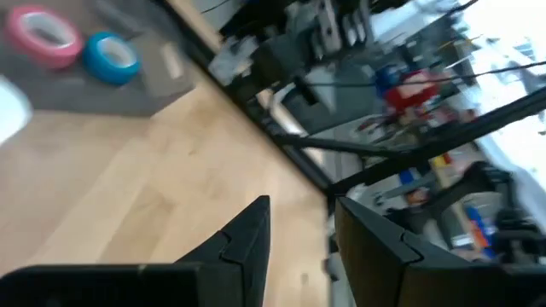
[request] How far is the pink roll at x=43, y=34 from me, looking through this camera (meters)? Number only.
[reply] 0.297
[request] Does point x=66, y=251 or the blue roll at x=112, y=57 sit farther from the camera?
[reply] blue roll at x=112, y=57
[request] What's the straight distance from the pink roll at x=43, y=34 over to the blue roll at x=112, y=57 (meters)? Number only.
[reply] 0.070
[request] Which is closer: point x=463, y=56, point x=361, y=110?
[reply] point x=361, y=110
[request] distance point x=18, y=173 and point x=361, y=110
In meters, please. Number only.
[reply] 1.224
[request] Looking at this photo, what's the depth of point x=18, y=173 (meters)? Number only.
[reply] 0.242
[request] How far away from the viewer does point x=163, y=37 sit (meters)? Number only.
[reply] 0.398
